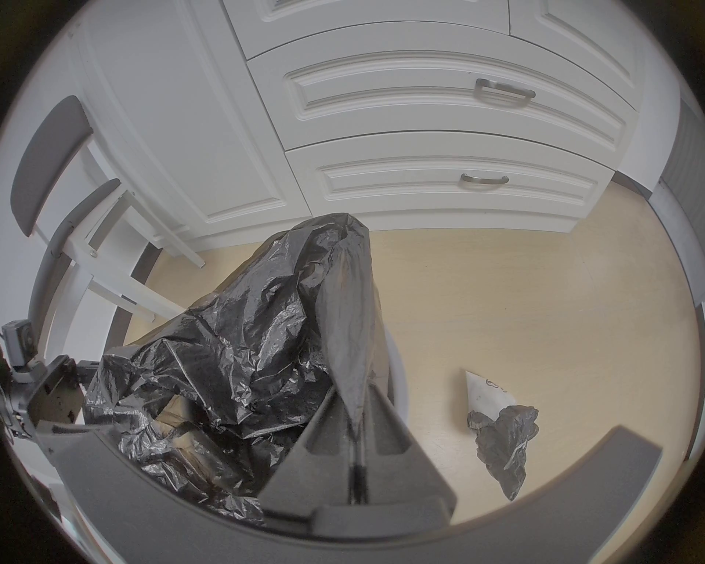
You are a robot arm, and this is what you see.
**Question:** i need the depth for pixel (451, 430)
(Unit: cm)
**Answer:** 26.3 cm

**Question:** How far does pixel (442, 437) lie from the point of view of this shot? (Unit: cm)
**Answer:** 26.0 cm

**Question:** Pixel (487, 296) and pixel (184, 268): which of them is farther from the lens?
**Answer:** pixel (184, 268)

**Question:** What's the depth to pixel (494, 165)? (Unit: cm)
**Answer:** 28.6 cm

**Question:** Between pixel (502, 279) and pixel (484, 338), which is nearer the lens?
**Answer:** pixel (484, 338)

**Question:** Let me check the distance from pixel (184, 268) to pixel (442, 437). (Unit: cm)
**Answer:** 100.5 cm

